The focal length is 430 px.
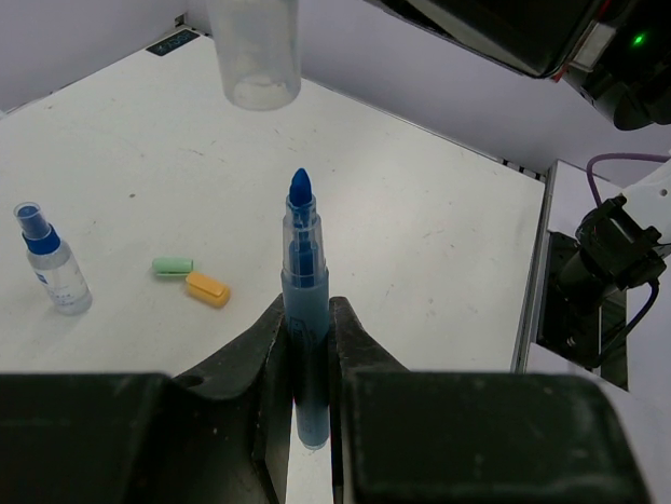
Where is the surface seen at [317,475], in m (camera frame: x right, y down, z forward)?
(-0.015, 0.191, 0.357)

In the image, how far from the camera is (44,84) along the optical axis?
0.61 metres

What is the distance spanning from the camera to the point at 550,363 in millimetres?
472

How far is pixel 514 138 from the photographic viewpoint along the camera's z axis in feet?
2.39

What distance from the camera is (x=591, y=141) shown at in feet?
2.26

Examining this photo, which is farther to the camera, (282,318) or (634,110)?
(634,110)

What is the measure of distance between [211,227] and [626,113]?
41.3 centimetres

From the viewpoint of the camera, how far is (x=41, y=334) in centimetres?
38.2

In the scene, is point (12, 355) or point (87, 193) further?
point (87, 193)

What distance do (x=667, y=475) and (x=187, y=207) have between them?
589 mm

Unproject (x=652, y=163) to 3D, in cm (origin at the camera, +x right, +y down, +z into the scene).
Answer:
(50.7, -14.1, 68.0)

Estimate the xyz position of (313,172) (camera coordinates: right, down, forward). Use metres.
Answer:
(-0.031, -0.112, 0.597)

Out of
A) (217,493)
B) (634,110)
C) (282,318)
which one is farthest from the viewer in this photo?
(634,110)

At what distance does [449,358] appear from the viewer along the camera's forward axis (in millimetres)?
455

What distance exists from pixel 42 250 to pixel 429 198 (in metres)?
0.47

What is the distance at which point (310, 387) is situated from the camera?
11.8 centimetres

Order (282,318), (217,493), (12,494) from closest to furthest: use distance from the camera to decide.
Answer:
(12,494), (217,493), (282,318)

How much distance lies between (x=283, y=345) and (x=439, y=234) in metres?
0.49

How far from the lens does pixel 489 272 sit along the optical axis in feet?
1.79

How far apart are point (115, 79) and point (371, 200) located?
0.43 m

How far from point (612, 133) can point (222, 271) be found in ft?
2.08

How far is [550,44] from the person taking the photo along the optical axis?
0.292ft

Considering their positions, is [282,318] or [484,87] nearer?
[282,318]
